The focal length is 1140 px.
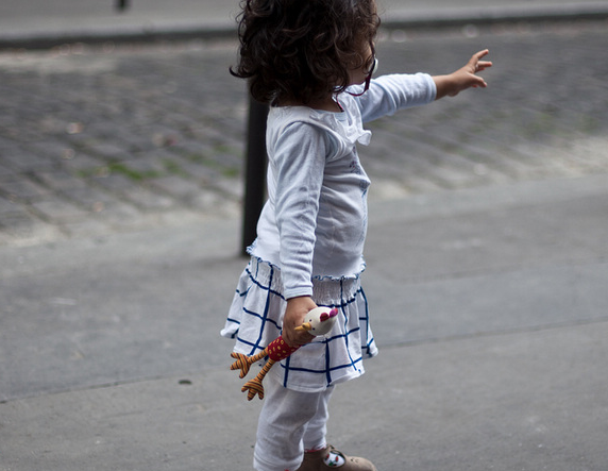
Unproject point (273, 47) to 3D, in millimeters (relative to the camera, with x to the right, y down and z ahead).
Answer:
(-64, -399, 2412)

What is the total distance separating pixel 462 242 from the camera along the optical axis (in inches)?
187

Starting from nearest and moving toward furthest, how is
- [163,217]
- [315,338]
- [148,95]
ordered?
[315,338] < [163,217] < [148,95]

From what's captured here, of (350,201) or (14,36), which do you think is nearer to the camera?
(350,201)

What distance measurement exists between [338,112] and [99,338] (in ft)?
4.94

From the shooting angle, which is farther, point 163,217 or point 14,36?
point 14,36

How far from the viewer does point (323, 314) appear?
234 cm

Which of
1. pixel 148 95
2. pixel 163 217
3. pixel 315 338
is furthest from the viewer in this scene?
pixel 148 95

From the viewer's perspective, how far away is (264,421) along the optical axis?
2.68 m

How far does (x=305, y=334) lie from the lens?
2.39m

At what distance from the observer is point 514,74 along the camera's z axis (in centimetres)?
849

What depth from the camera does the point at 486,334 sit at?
12.7 ft

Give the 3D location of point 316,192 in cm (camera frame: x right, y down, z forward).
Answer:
(3, -9, 246)

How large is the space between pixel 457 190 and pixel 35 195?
2.01 m

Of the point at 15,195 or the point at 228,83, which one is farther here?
the point at 228,83

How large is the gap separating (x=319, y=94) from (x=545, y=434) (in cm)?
128

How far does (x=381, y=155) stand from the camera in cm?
622

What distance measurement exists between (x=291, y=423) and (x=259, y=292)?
319 mm

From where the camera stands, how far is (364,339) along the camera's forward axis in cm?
275

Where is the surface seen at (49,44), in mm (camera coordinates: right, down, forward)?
(-1943, -1460, 8704)

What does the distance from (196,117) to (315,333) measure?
15.3ft

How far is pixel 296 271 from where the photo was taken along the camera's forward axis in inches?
95.6

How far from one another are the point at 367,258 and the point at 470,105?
126 inches
